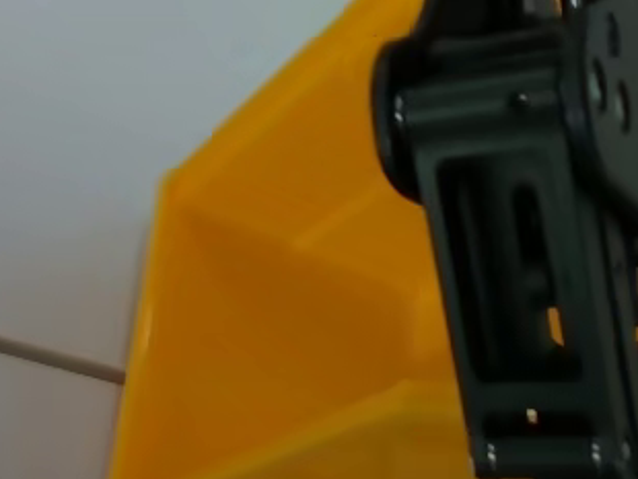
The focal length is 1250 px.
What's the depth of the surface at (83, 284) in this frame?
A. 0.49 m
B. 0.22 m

A. 0.49 m

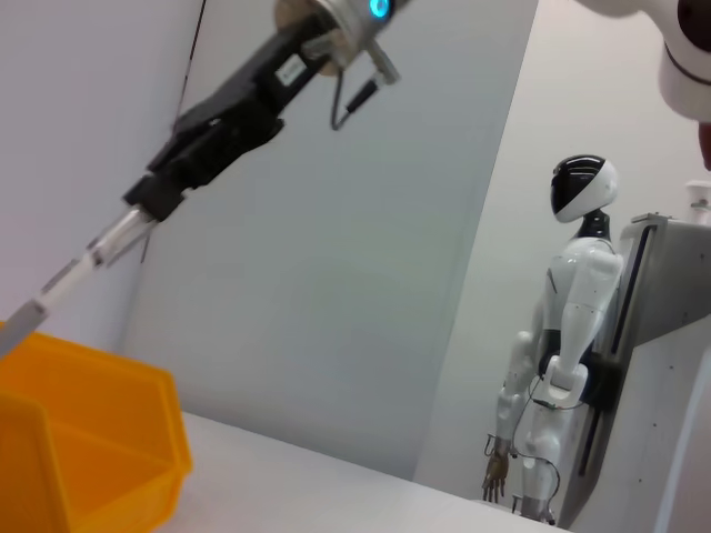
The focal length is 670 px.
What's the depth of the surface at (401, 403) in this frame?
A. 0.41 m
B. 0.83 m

B. 0.83 m

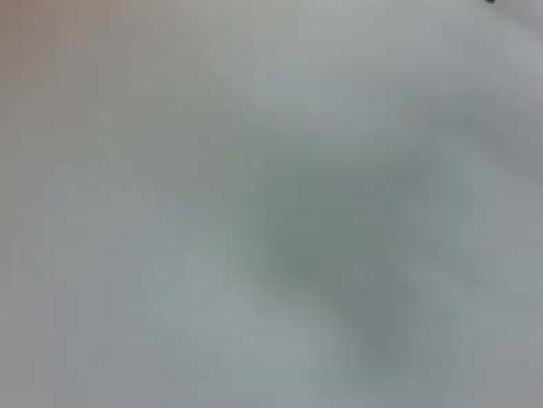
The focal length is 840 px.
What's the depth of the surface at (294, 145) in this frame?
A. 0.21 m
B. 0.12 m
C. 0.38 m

C. 0.38 m

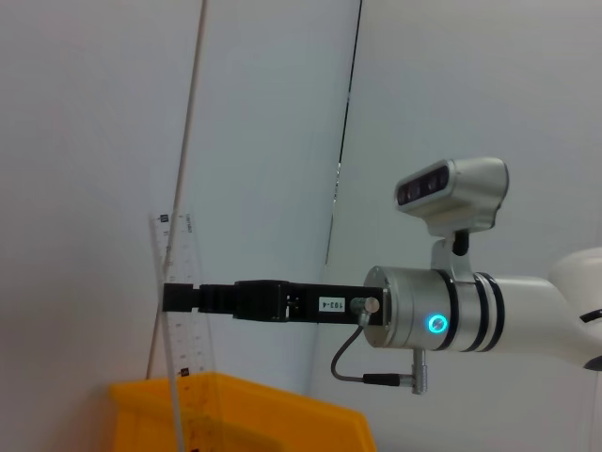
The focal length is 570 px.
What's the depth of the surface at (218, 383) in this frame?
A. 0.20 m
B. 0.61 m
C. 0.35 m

B. 0.61 m

